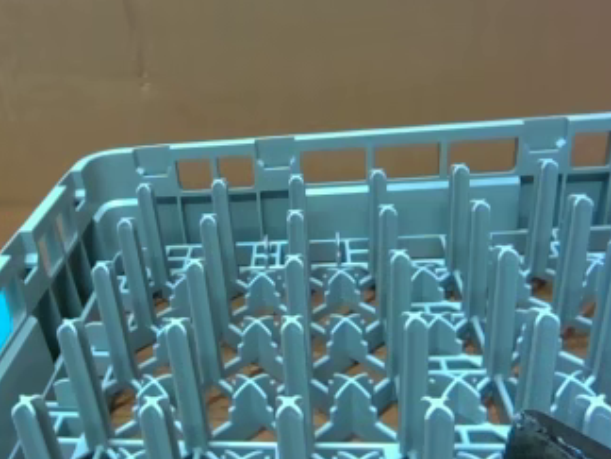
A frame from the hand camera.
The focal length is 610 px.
### Pixel (83, 25) is how far from the camera?
approx. 537 millimetres

### Pixel (268, 10) or pixel (106, 346), farther from camera?
pixel (268, 10)

### Depth estimate for pixel (217, 403), please.
approx. 355 millimetres

### closer one? pixel (472, 323) / pixel (232, 444)
pixel (232, 444)

### How far into the scene is pixel (208, 97), counting from the camera?
approx. 570 millimetres

### Give an estimate of the distance between pixel (268, 10) and pixel (232, 444).
approx. 375 millimetres

### How far is pixel (208, 97) to pixel (106, 346)?
approx. 287 millimetres

